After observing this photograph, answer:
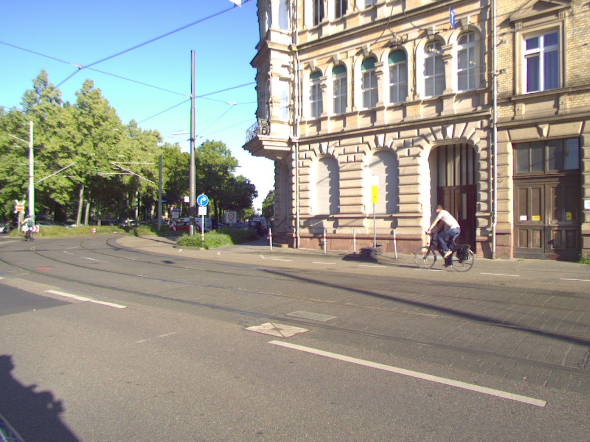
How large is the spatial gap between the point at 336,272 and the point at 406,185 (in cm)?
719

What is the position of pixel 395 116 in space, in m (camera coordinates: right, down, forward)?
(4.06, -4.09, 16.63)

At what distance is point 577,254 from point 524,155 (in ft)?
13.5

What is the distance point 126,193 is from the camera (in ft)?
244

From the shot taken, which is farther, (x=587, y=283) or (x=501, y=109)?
(x=501, y=109)

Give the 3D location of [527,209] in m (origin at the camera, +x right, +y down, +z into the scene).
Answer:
(7.85, -0.36, 13.69)

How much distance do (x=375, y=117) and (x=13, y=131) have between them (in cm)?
4621

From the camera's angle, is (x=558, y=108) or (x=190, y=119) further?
(x=190, y=119)

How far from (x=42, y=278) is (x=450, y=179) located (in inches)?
541

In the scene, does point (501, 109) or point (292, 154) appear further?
point (292, 154)

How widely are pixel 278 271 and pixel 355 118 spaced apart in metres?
9.44

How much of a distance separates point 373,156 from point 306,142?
349 cm

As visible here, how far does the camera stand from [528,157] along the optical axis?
15.3m

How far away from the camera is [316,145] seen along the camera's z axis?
62.4ft

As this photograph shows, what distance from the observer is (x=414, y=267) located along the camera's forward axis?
1095 cm

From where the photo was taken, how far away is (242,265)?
480 inches

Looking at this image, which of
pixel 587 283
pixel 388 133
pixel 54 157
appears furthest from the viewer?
pixel 54 157

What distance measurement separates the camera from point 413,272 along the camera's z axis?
397 inches

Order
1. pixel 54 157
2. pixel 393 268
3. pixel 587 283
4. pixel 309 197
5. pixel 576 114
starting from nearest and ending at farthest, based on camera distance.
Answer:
pixel 587 283 → pixel 393 268 → pixel 576 114 → pixel 309 197 → pixel 54 157

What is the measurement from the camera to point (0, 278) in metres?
10.1

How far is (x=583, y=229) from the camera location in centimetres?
1244

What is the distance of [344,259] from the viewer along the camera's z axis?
14134 mm

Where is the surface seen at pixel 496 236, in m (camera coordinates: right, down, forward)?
(6.87, 0.51, 13.90)
